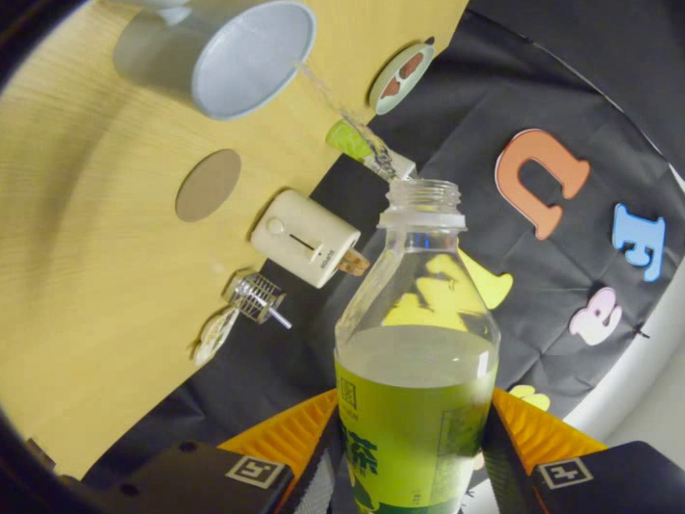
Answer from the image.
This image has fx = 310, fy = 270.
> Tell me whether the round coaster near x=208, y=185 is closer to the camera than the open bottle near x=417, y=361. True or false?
False.
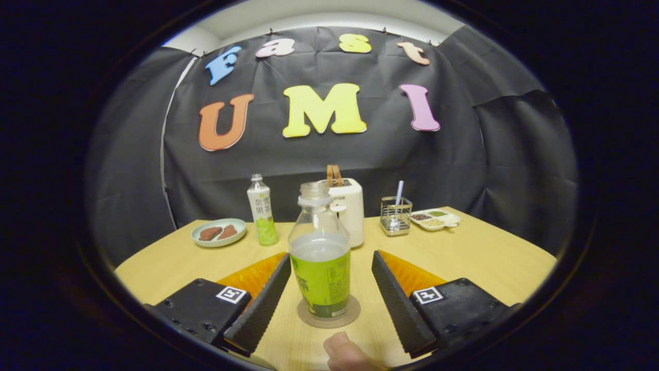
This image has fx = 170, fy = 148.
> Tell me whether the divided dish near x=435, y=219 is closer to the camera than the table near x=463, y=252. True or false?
False.
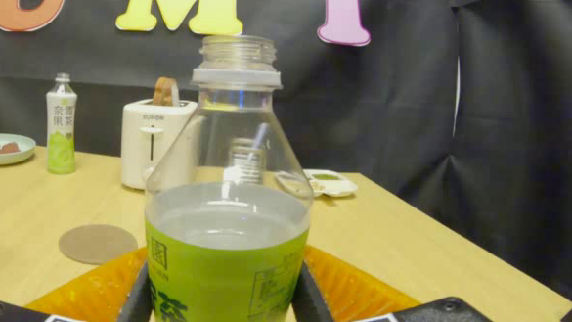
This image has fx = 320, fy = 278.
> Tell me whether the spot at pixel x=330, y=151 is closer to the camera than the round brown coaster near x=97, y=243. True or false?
False.
